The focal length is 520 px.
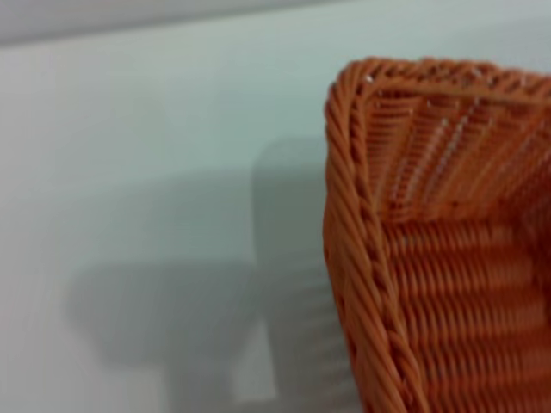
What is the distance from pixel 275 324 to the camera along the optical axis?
0.306 meters

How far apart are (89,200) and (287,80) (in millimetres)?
170

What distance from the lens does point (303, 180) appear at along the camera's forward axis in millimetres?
356

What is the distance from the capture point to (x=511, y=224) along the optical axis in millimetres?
350

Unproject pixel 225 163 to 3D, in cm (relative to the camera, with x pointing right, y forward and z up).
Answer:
(-3.0, 35.5, 3.1)

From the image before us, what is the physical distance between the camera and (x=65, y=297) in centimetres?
30.1

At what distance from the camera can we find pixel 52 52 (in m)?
0.390

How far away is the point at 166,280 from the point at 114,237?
43 mm

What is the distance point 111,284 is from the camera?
0.307 m

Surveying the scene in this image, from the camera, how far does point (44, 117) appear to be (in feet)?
1.174

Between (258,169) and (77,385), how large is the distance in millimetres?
171

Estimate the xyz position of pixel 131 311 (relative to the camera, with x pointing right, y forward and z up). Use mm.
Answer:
(-79, 301, -59)

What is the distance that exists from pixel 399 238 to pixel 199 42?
0.705 ft

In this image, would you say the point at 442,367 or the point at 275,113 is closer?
the point at 442,367

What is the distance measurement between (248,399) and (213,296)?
0.200 feet

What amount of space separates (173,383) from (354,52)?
0.283 meters

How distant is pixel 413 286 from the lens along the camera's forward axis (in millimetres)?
318

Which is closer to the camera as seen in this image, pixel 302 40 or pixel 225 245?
pixel 225 245

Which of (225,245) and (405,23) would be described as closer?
(225,245)

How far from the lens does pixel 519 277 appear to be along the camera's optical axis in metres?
0.334

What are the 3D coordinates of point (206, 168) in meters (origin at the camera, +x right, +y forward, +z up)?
(-0.043, 0.352, 0.027)
